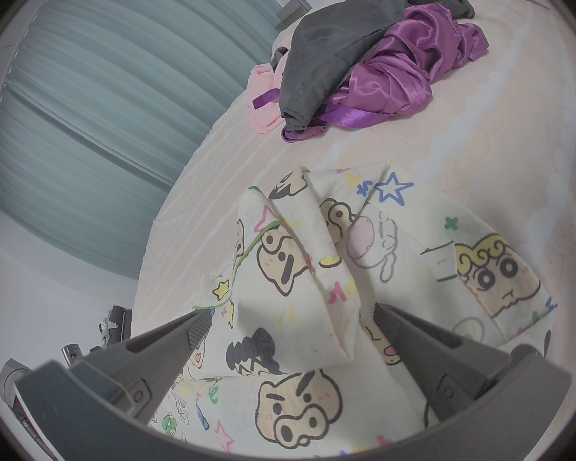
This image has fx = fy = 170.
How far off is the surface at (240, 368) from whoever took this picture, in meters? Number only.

0.087

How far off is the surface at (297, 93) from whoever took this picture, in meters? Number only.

0.142

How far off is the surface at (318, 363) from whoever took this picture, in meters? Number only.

0.067

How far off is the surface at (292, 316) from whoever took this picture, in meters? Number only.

0.082

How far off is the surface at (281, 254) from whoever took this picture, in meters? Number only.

0.097

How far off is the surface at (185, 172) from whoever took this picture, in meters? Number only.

0.861

